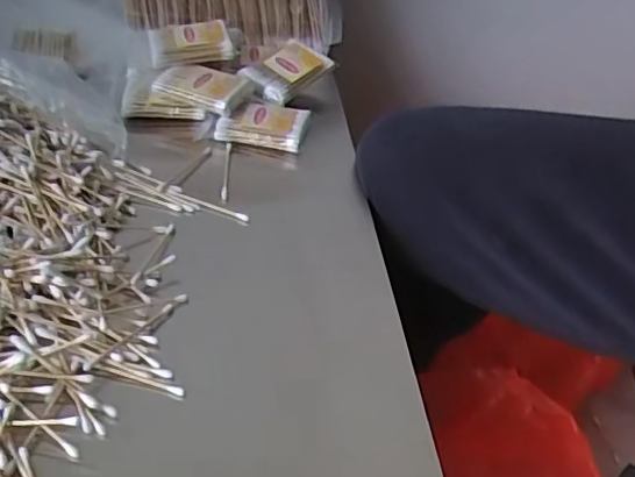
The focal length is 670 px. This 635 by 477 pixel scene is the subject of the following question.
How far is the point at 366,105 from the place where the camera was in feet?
2.666

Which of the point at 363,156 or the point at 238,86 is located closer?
the point at 363,156

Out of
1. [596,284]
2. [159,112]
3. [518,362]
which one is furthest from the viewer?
[518,362]

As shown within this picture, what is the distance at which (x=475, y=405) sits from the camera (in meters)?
0.567

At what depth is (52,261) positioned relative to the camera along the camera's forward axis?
40.2 centimetres

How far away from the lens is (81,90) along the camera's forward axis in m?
0.536

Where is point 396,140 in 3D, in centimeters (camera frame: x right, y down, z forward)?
(5.9, -7.3, 49.8)

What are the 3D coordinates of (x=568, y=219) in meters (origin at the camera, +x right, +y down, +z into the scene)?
(0.164, -0.013, 0.436)

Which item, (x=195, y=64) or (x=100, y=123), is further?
(x=195, y=64)

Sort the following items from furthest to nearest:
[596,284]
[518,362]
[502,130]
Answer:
[518,362] > [502,130] > [596,284]

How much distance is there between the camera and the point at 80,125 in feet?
1.711

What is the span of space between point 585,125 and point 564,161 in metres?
0.038

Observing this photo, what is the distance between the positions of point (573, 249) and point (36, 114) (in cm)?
42.5

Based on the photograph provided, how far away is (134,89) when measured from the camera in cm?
59.6

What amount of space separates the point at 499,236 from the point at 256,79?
27.1 centimetres

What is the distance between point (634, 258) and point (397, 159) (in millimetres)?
175

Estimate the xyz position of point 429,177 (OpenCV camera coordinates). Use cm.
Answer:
(8.2, -4.4, 48.4)

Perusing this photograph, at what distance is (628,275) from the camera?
0.421 meters

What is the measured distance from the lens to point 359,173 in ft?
1.740

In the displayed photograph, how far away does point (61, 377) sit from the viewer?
369mm

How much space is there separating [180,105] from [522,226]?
1.002 feet

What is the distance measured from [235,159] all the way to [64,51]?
22.1cm
